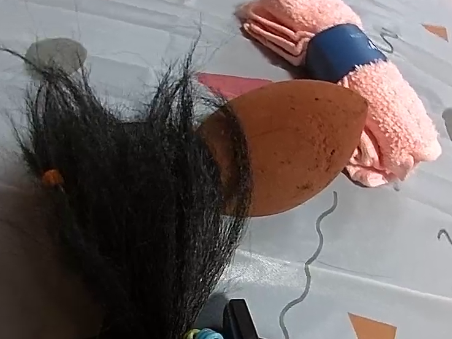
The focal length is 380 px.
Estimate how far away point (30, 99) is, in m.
0.150
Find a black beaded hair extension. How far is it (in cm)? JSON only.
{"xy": [143, 199], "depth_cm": 9.8}
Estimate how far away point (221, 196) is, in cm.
10.6
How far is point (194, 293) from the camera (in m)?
0.097
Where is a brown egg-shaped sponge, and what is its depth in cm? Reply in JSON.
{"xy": [297, 150], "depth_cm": 11.6}
